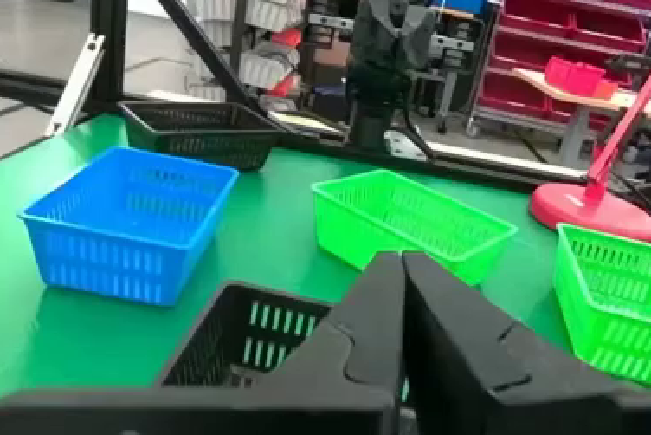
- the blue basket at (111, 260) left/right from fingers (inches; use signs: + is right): -6.3
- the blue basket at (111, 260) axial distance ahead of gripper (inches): 8.7
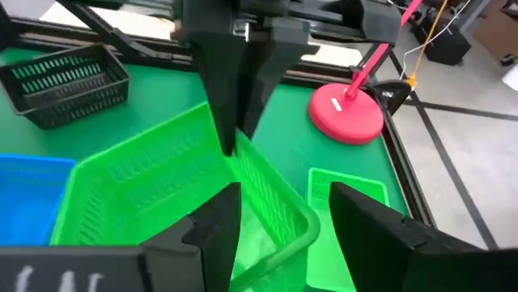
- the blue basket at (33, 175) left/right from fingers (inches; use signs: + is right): -11.2
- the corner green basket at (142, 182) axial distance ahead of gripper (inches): 3.1
